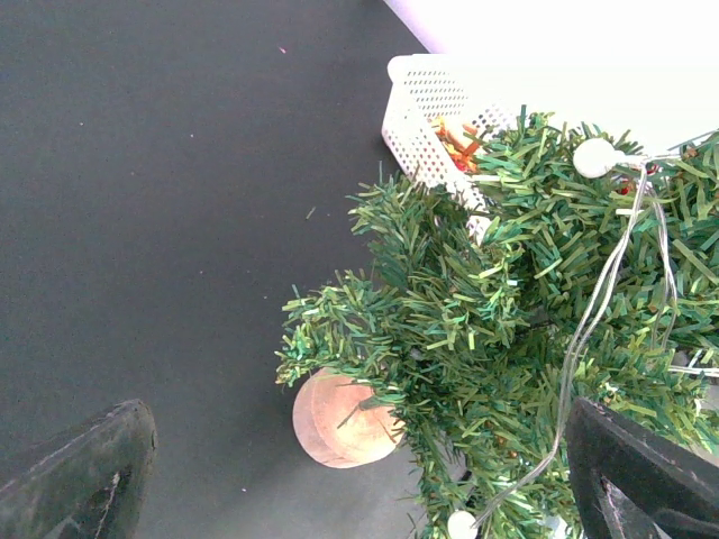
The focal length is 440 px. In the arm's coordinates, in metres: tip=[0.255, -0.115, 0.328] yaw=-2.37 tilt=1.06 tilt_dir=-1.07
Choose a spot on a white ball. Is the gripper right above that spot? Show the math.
White ball: at (595, 156)
Going straight down, the gripper lands at: (188, 507)
Gap right in the image ≈ 0.094 m
Gap up in the image ≈ 0.111 m
Image right, in the arm's axes = (cos(yaw), sin(yaw)) = (cos(-2.37), sin(-2.37)) = (-0.717, -0.697)
Image up, in the arm's axes = (-sin(yaw), cos(yaw)) = (0.697, -0.717)
Move = gap right × image right + gap up × image up = 0.094 × (-0.717, -0.697) + 0.111 × (0.697, -0.717) = (0.010, -0.145) m
Target = tip + move = (0.255, -0.115) + (0.010, -0.145) = (0.265, -0.260) m
Length of the move = √(0.010² + (-0.145)²) = 0.145 m
Lined up (within 0.02 m)? 0.145 ≥ 0.02, so no
